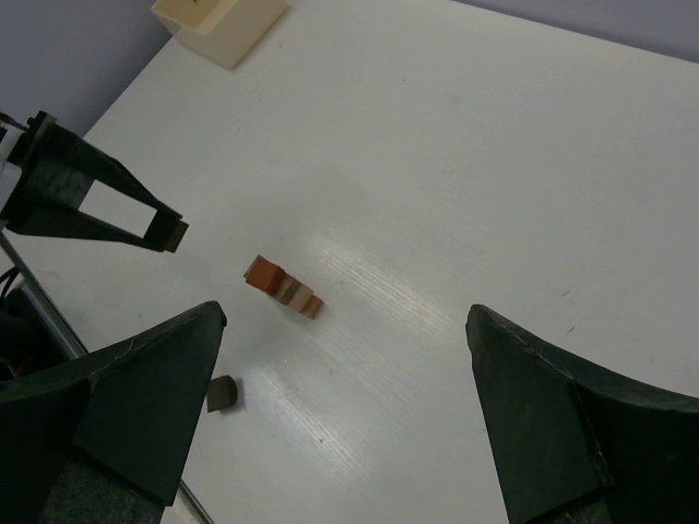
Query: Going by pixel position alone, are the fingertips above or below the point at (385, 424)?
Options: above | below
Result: above
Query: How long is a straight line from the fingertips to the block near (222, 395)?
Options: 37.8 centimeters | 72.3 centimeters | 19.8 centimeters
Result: 37.8 centimeters
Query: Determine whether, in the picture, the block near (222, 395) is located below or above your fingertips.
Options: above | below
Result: below
